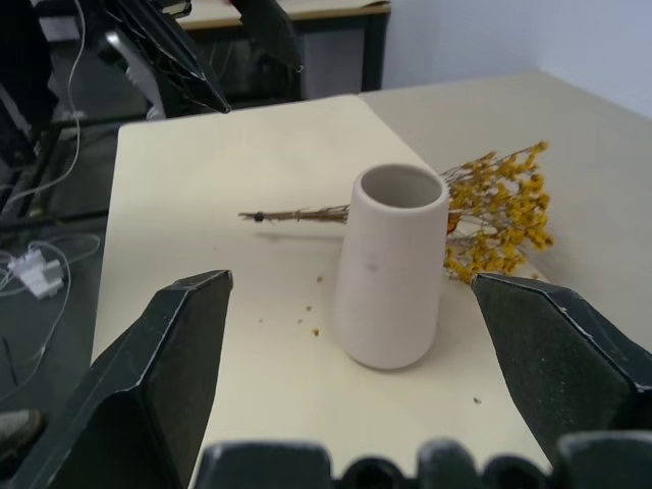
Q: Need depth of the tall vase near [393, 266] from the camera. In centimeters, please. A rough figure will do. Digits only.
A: 25
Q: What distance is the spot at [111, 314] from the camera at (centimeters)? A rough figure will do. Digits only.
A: 35
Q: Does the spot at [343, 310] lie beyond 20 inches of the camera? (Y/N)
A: N
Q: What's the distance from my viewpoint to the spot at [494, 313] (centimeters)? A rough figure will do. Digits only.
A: 9
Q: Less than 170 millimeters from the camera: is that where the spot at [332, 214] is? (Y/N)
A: N
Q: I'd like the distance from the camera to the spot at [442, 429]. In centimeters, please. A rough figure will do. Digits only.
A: 28
